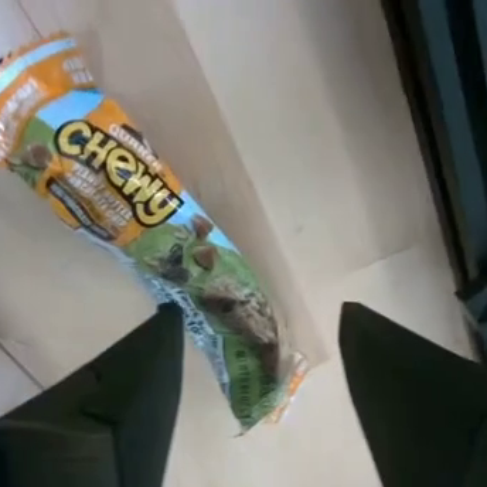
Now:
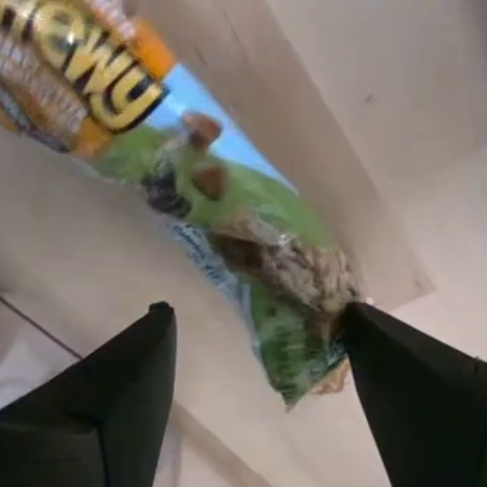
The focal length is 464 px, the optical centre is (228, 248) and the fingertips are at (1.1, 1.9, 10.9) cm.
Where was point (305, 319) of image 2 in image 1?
[261, 360]
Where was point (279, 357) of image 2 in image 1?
[242, 390]
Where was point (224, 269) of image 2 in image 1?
[204, 323]
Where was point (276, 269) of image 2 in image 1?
[245, 318]
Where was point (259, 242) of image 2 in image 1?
[236, 299]
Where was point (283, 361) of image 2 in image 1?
[245, 394]
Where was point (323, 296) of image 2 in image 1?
[277, 339]
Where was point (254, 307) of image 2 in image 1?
[225, 352]
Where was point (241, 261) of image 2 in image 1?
[218, 313]
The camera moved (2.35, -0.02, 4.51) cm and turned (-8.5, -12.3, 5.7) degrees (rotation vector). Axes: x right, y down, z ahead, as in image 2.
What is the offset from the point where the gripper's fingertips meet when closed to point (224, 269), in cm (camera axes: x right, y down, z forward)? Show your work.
Match in image 1: (204, 323)
Lens distortion: small
Without the rotation = (204, 323) rotated by (8.5, 12.3, -5.7) degrees = (308, 251)
Shift in x = 308 - 224 = 84 px
Pixels from centre = 308 - 228 = 80 px
Depth = (focal length * move right - pixels from centre * move ahead) / shift = (464 * 2.35 - 80 * 4.51) / 84 = (1090.4 - 360.8) / 84 = 729.6 / 84 = 8.7 cm
Right of the camera = (x - centre x) * depth / focal length = (224 - 228) * 8.7 / 464 = -0.1 cm
Down from the camera = (y - centre y) * depth / focal length = (269 - 248) * 8.7 / 464 = 0.4 cm
From the fingertips = (right, down, depth) - fingertips = (-0.1, 0.4, 8.7) - (1.1, 1.9, 10.9) = (-1.2, -1.5, -2.2) cm
Is that point where the fingertips would close? no
